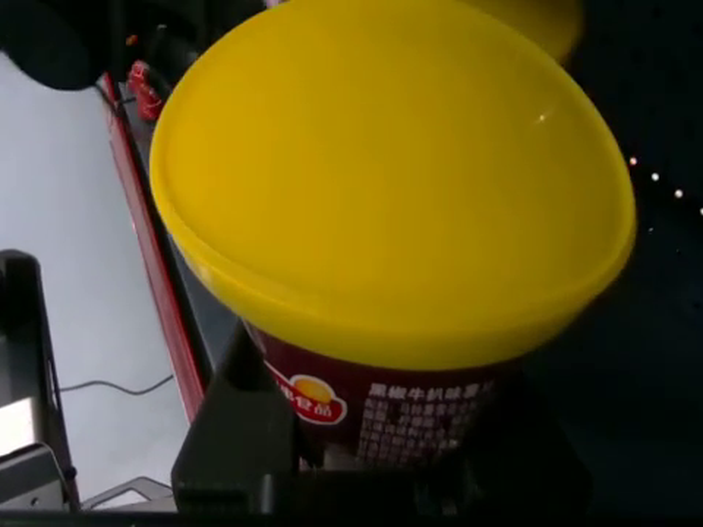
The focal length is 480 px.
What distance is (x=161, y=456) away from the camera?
1185mm

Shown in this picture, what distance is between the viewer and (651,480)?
26.0 centimetres

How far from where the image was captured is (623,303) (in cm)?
31.1

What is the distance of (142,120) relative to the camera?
482 millimetres

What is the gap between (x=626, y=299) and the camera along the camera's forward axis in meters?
0.313

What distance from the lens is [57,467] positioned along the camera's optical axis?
1.426ft

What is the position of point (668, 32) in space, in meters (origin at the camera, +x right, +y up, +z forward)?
(0.174, 0.128, 0.280)

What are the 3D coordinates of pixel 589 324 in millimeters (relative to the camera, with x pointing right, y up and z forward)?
(147, -38, 312)

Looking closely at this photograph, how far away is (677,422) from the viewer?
275mm

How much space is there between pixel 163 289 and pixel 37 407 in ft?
0.709

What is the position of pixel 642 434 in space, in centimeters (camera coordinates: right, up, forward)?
(15.6, -9.2, 27.3)

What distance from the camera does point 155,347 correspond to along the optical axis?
4.407 ft

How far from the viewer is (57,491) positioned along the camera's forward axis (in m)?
0.429
